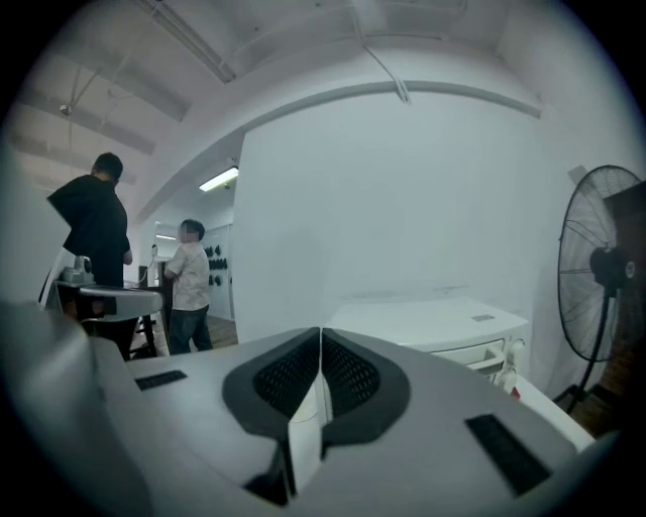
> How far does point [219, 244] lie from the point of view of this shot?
That's 346.5 cm.
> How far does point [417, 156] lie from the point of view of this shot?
That's 51.8 cm.
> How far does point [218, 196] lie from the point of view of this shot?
That's 327.6 cm.
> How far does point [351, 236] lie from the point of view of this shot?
That's 58.5 cm.
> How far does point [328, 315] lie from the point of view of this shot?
That's 59.4 cm.
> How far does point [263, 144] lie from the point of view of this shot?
That's 76.3 cm.
